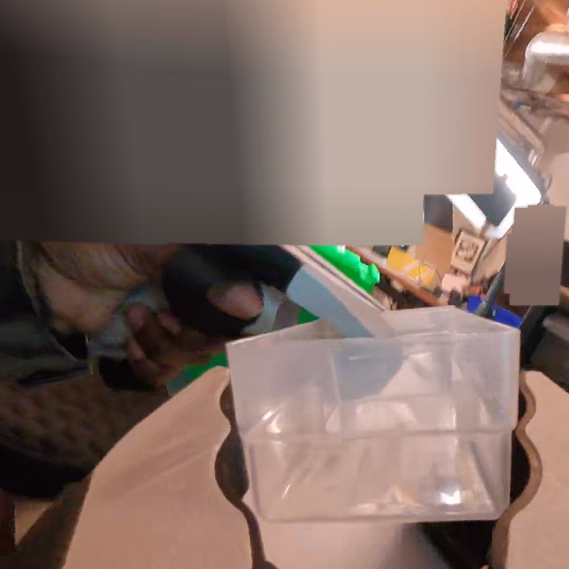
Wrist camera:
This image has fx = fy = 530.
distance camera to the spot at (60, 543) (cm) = 7.8
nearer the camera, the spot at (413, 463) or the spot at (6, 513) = spot at (413, 463)
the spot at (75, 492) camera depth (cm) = 9.0
